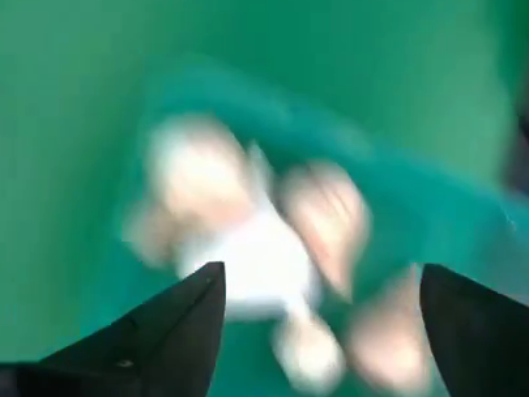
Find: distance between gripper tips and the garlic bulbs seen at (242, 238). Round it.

7cm

